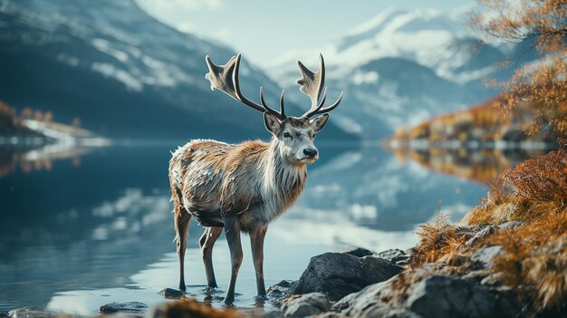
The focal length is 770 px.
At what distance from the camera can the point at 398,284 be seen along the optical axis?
38.7 feet

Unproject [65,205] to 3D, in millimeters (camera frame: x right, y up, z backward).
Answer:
(-12218, -2591, -42938)

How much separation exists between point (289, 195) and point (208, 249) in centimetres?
358

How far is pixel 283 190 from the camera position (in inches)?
626

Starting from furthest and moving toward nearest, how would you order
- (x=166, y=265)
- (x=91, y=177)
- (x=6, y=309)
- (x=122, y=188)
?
1. (x=91, y=177)
2. (x=122, y=188)
3. (x=166, y=265)
4. (x=6, y=309)

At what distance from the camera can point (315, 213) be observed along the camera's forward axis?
38656 mm

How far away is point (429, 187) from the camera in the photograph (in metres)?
55.8

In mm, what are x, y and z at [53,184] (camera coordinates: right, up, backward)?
(-17350, -1916, -57844)

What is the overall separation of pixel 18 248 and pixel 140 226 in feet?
25.1

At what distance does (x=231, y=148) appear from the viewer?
1816 centimetres

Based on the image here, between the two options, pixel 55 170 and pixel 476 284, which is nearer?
pixel 476 284

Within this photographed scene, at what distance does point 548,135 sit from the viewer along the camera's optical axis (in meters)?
26.2

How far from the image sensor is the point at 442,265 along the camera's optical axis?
13008 mm

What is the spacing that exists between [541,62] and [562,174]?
7.46 meters

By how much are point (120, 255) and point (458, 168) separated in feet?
189

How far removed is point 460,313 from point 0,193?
138 ft

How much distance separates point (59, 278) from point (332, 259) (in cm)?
762

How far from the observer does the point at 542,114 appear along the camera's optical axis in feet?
75.9

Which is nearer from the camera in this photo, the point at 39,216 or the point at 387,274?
the point at 387,274

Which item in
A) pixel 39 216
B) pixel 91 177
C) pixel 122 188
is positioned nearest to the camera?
pixel 39 216

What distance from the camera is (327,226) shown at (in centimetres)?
3288

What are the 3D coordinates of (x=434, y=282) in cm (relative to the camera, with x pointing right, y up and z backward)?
(220, -180, -1116)

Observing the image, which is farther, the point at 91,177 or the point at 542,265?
the point at 91,177
